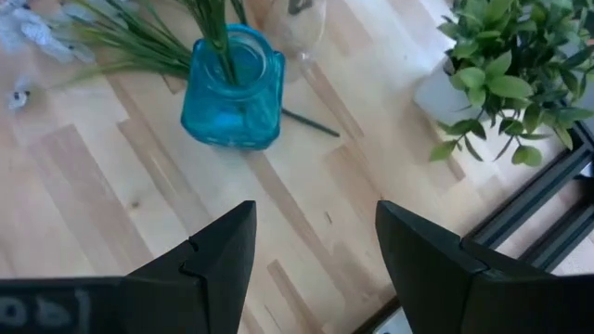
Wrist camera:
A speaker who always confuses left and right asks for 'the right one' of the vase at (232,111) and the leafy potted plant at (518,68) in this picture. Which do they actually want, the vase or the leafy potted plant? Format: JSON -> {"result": "the vase"}
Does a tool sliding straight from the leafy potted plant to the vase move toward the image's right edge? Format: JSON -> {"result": "no"}
